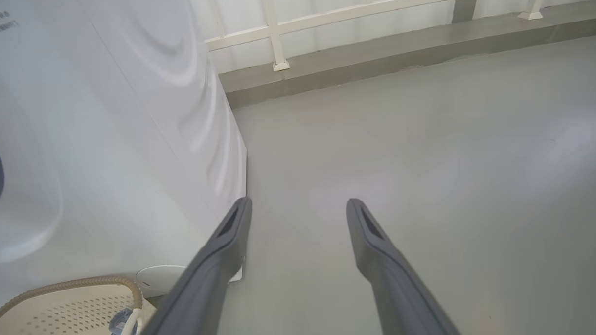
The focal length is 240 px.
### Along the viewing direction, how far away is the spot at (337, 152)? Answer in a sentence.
The camera is separated from the spot at (337, 152) by 25.8 in.

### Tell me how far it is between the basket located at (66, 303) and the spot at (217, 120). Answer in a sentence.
The vector from the basket located at (66, 303) to the spot at (217, 120) has a length of 15.7 in.

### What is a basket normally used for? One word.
Storage

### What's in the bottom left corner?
It's a beige plastic basket with small holes in it.

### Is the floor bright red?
No, the floor is grey.

